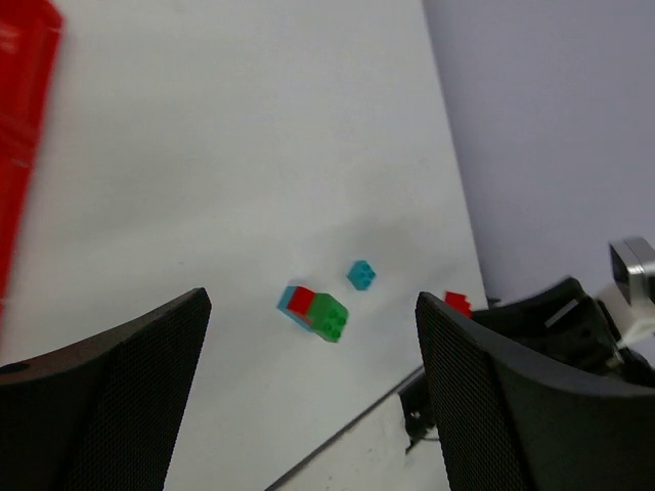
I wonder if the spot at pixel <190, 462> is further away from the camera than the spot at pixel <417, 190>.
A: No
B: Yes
A
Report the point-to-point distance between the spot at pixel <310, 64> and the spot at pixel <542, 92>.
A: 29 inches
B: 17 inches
B
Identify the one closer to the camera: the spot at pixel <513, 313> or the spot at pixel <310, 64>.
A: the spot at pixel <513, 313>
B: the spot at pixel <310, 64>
A
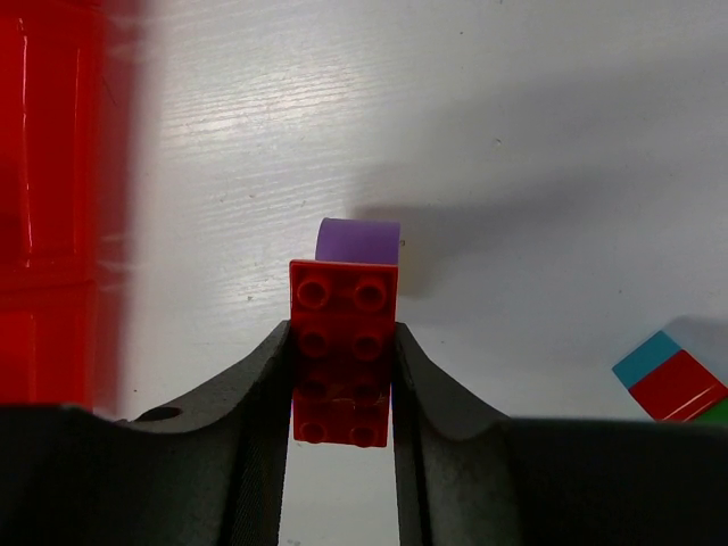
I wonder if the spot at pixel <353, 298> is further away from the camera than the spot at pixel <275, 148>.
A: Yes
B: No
B
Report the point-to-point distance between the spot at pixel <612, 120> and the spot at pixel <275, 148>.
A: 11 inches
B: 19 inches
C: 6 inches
C
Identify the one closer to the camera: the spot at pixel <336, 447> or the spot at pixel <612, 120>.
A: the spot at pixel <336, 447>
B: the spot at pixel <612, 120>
B
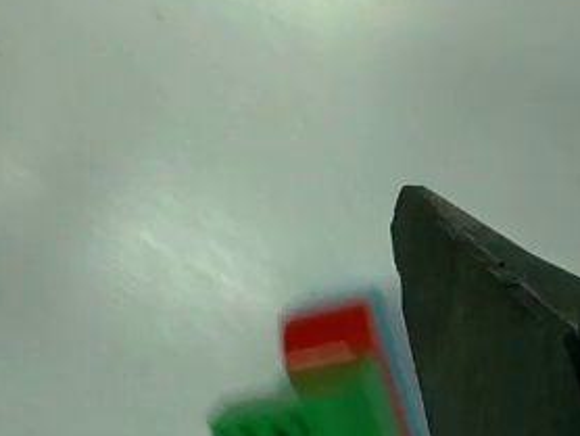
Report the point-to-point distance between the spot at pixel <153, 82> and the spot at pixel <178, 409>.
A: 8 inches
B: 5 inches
B
